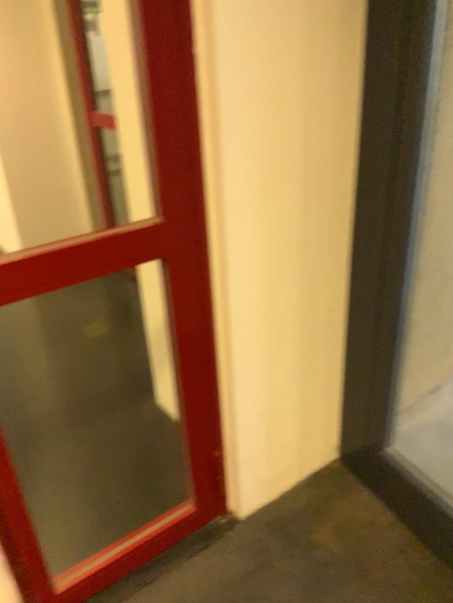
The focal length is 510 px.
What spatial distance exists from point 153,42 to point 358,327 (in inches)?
40.2

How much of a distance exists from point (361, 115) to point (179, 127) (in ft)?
1.62

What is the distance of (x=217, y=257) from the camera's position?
134 centimetres

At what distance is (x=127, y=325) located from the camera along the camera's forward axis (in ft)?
10.0

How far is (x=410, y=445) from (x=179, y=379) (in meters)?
1.14

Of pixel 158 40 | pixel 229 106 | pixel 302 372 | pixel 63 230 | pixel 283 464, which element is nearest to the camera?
pixel 158 40

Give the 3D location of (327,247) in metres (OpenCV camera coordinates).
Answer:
(0.30, -0.14, 1.51)

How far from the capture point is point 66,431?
2234 millimetres

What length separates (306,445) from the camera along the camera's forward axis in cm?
187

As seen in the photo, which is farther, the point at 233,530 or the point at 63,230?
the point at 63,230

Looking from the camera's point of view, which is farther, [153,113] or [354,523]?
[354,523]

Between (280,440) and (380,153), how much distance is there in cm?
97

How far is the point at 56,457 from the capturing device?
2.10 metres

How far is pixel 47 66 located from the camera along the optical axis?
336 cm

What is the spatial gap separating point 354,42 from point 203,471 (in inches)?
52.5

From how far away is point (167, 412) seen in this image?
2.04 m

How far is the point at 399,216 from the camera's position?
1.49m

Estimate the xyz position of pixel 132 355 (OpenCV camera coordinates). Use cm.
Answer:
(-50, 33, 273)

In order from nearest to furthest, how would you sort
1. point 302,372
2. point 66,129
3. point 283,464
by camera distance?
point 302,372
point 283,464
point 66,129

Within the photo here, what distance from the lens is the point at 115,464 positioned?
2029 millimetres

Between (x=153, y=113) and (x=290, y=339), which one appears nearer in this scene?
(x=153, y=113)

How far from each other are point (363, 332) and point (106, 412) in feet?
4.16

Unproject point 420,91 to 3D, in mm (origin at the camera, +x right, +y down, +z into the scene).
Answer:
(580, -607, 1518)
